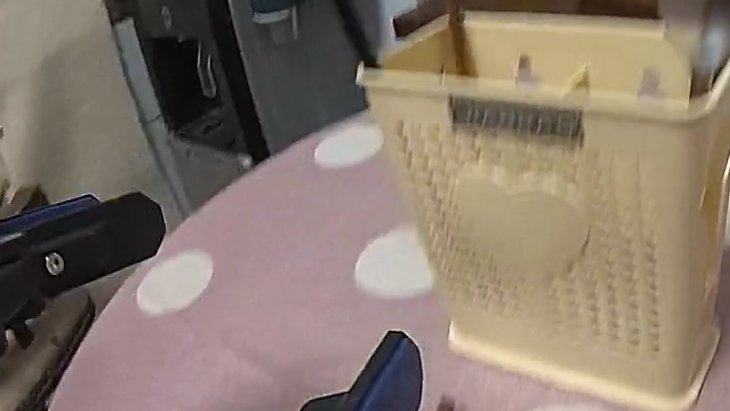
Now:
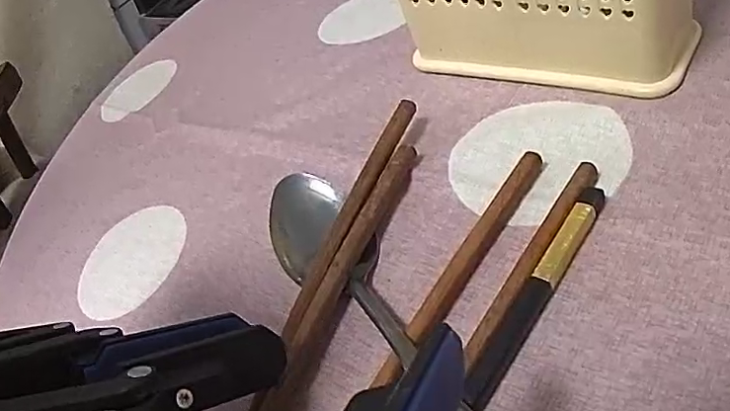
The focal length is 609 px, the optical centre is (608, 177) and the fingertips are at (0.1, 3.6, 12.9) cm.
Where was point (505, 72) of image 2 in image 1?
[536, 369]
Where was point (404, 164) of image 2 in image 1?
out of view
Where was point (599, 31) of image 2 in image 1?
[626, 356]
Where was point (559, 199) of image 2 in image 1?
out of view
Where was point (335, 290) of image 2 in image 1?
out of view
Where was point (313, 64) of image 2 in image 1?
[351, 315]
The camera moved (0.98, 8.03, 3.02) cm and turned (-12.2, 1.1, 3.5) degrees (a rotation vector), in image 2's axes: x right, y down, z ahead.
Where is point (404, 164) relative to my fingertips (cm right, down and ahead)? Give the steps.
Match in image 1: out of view, so can't triangulate
Depth ≈ 22.4 cm
Right of the camera ≈ -7.8 cm
Down from the camera ≈ -0.5 cm
From the fingertips = (right, down, depth) - fingertips = (-7.8, -0.5, 22.4) - (0.1, 3.6, 12.9) = (-7.9, -4.1, 9.5) cm
Would closing now pinch that exact spot? no
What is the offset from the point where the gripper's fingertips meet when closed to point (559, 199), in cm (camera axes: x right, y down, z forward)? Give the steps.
Match in image 1: out of view, so can't triangulate
Depth ≈ 20.1 cm
Right of the camera = (x - centre x) · depth / focal length = (559 - 608) · 20.1 / 609 = -1.6 cm
Down from the camera = (y - centre y) · depth / focal length = (199 - 177) · 20.1 / 609 = 0.7 cm
From the fingertips = (right, down, depth) - fingertips = (-1.6, 0.7, 20.1) - (0.1, 3.6, 12.9) = (-1.7, -2.9, 7.2) cm
Would closing now pinch that exact spot? no
